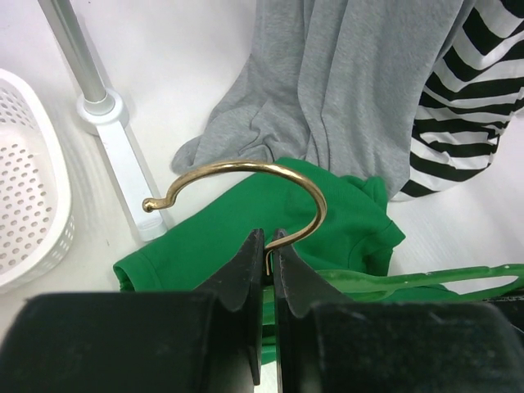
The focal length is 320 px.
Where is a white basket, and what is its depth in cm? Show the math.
Location: (37, 224)
Opposite edges: (37, 97), (37, 276)
Size in the image = 276 - 97 = 179 px
Actual size ≈ 17.7 cm
Distance = focal length * actual size / size in the image = 320 * 17.7 / 179 = 31.6 cm
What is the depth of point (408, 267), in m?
0.400
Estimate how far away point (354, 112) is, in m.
0.384
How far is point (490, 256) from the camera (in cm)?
42.5
